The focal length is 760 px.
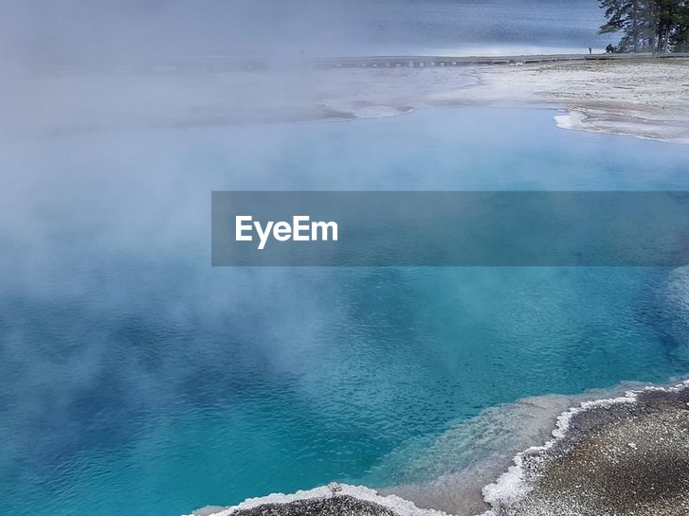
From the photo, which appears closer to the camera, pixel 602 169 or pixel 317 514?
pixel 317 514

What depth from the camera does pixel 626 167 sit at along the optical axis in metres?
29.2

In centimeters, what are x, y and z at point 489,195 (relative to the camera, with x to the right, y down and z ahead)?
(499, -215, 2576)

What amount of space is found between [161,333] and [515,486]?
868cm

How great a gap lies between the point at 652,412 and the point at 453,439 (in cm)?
353

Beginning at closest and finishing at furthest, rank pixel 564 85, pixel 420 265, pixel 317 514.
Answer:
pixel 317 514 < pixel 420 265 < pixel 564 85

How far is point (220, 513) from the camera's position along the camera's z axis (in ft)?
36.1

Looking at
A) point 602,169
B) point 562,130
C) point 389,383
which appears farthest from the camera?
point 562,130

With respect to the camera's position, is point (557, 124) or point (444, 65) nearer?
point (557, 124)

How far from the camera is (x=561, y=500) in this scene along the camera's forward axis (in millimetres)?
10779

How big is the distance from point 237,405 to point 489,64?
4740cm

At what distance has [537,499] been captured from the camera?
10871 mm

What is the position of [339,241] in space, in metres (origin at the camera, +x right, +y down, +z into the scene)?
(-0.12, -0.47, 21.72)

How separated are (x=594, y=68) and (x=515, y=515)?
158ft

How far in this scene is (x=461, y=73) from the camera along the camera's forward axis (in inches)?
2069

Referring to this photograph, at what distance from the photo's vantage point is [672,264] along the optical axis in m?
19.6

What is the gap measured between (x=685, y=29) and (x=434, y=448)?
6029cm

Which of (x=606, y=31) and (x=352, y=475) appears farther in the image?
(x=606, y=31)

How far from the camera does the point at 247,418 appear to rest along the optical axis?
44.8 ft

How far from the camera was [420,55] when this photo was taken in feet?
219

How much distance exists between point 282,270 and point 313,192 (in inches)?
244

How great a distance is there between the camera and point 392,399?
556 inches

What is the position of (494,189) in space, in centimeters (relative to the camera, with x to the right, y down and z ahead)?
(528, -241, 2639)
